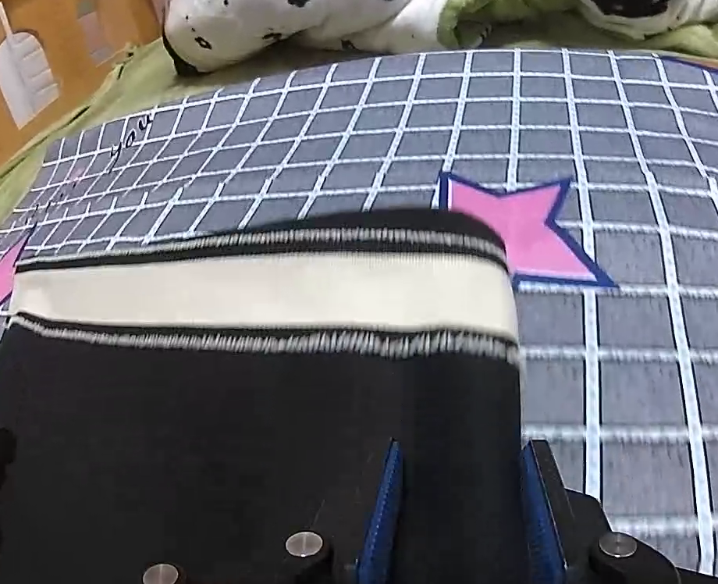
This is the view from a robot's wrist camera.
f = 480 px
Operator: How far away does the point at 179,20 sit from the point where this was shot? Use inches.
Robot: Looks like 20.5 inches.
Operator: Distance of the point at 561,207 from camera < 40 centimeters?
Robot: yep
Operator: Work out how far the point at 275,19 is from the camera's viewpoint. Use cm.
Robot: Roughly 46.5 centimeters from the viewpoint.
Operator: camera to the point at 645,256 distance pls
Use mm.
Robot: About 212 millimeters from the camera.
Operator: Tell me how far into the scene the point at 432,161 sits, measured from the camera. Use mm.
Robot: The point at 432,161 sits about 313 millimeters away.
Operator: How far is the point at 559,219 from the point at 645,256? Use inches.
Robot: roughly 2.0 inches
